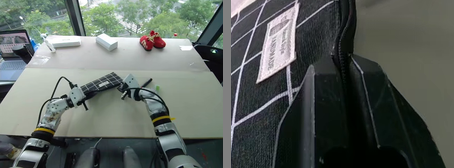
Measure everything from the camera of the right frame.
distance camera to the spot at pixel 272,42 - 16.2 cm.
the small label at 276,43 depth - 15.8 cm.
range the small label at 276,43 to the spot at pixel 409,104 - 10.1 cm.
